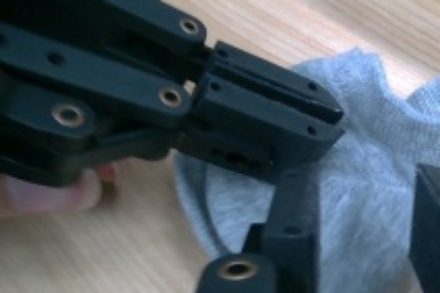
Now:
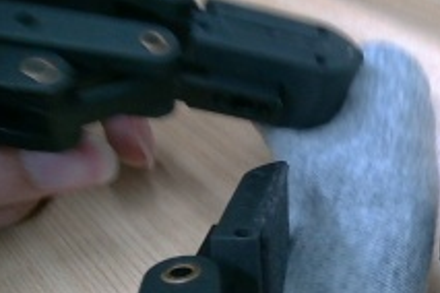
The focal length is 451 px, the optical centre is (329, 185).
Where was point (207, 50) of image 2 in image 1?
moved
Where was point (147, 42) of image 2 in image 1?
moved
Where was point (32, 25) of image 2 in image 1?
moved
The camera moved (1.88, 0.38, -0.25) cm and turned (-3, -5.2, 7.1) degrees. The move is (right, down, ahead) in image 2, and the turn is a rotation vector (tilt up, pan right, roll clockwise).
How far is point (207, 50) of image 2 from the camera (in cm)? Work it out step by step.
Same point in image 1: it moved, so can't triangulate
Depth ≈ 10.1 cm
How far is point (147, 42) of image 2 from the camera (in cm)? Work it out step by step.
Same point in image 1: it moved, so can't triangulate
Depth ≈ 9.3 cm
